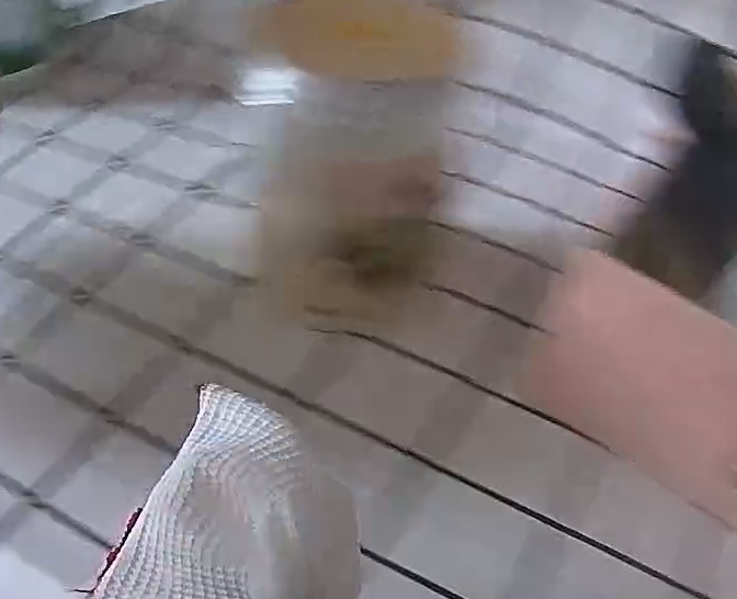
At what distance from the camera does the spot at pixel x=638, y=38 appear? Answer: 40.1 centimeters
How much farther off is the spot at pixel x=616, y=4 than the spot at pixel x=364, y=499? Answer: 16.1 centimeters
What distance separates the spot at pixel x=199, y=321 from the spot at pixel x=540, y=373? Answer: 12.1 centimeters
How far is the spot at pixel x=364, y=499 located from the spot at pixel x=264, y=178? Answer: 10.5 centimeters
How far away from the viewer does the spot at pixel x=138, y=447 sit? Answer: 24.6 centimeters
depth of the spot at pixel x=199, y=321 Answer: 29.0 centimeters
Say the depth of the spot at pixel x=540, y=373. Answer: 26.5 centimeters
